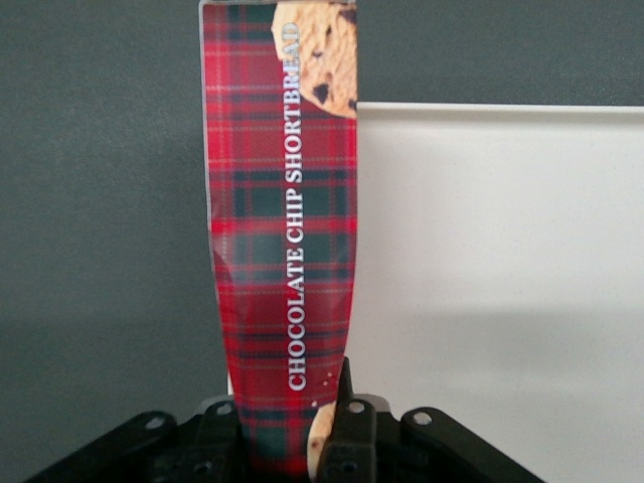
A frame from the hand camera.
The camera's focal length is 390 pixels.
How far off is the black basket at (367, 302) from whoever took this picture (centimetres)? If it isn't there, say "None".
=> None
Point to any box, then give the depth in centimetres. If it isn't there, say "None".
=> (281, 253), 8.9 cm
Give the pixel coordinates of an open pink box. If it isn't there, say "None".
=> None
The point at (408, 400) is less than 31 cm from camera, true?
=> Yep
